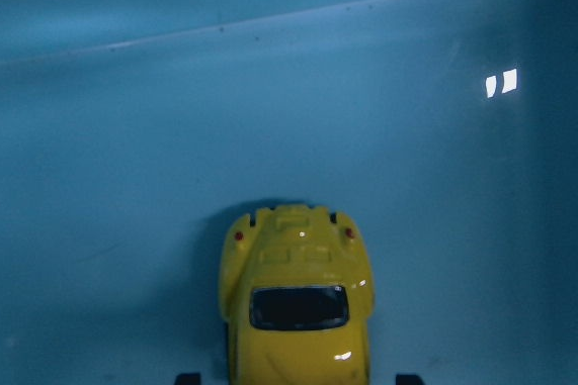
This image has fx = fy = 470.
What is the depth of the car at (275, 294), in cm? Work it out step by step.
Physical size: about 4.4 cm
Edge pixels: (219, 294), (374, 294)
Apparent size = 374 - 219 = 155 px
Distance = focal length * physical size / apparent size = 470 * 4.4 / 155 = 13.3 cm
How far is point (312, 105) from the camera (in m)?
0.151
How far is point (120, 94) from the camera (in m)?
0.152
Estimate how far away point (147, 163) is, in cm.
15.5
